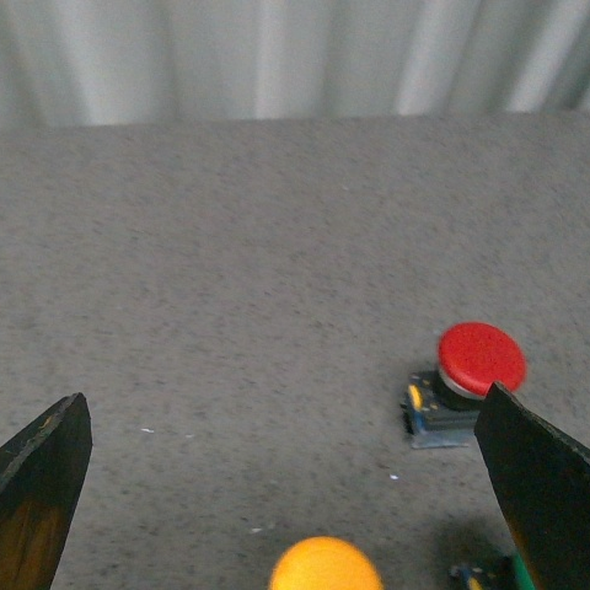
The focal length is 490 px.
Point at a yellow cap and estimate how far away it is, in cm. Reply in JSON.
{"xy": [321, 562], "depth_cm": 16.7}
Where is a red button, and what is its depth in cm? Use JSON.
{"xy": [479, 355], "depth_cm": 21.9}
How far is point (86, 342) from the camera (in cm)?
31.9
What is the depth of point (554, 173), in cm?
42.7
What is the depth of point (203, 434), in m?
0.276
